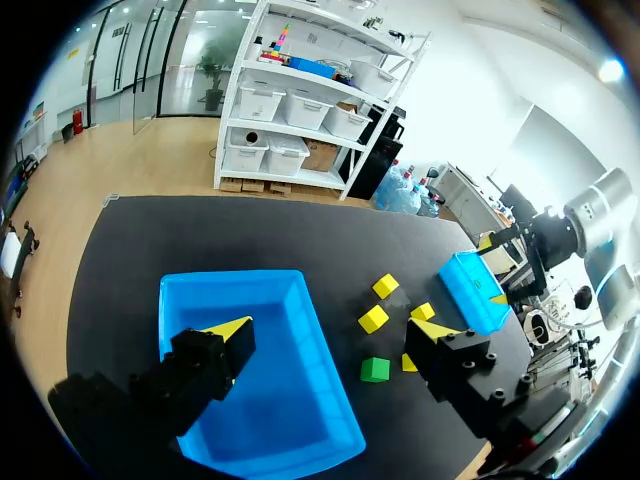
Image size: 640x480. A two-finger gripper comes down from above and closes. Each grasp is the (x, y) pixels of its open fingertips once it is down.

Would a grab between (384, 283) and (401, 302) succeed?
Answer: No

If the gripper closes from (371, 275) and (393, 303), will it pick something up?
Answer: Yes

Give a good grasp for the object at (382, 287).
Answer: [[373, 276], [395, 297]]

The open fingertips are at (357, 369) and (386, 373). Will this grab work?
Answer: Yes

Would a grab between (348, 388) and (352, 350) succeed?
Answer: No

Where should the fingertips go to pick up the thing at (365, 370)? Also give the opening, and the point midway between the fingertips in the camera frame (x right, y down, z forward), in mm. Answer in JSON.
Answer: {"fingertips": [[353, 353], [390, 388]], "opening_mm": 81, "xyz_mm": [62, 184, 260]}

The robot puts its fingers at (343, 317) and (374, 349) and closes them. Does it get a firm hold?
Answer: No

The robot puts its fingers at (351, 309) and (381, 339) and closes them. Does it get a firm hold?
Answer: Yes

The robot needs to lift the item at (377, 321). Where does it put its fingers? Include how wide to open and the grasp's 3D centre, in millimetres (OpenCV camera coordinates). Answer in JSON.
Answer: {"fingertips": [[360, 307], [381, 333]], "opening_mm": 56, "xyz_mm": [67, 124, 321]}

